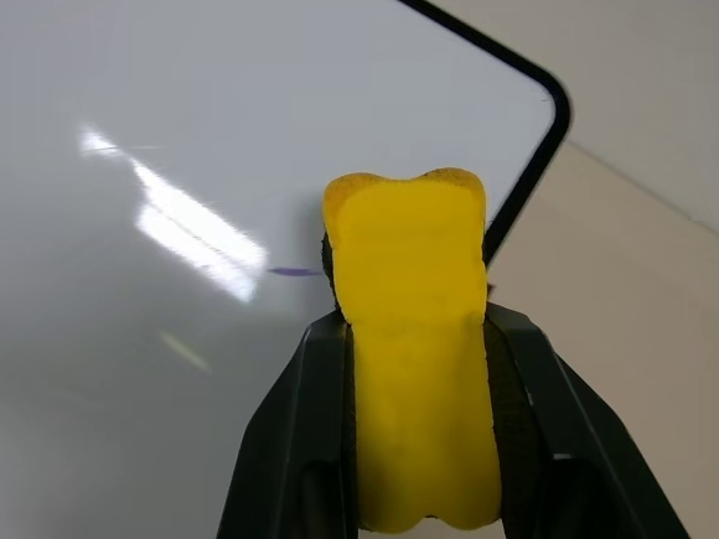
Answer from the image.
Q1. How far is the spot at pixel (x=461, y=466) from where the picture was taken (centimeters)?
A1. approx. 7.7 centimeters

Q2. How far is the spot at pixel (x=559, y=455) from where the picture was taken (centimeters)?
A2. approx. 6.2 centimeters

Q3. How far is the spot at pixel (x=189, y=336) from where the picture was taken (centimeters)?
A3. approx. 10.9 centimeters

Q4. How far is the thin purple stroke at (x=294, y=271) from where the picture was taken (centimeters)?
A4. approx. 11.5 centimeters

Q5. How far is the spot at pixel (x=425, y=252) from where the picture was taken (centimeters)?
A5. approx. 9.3 centimeters

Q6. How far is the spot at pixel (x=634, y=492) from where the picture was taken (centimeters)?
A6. approx. 6.0 centimeters

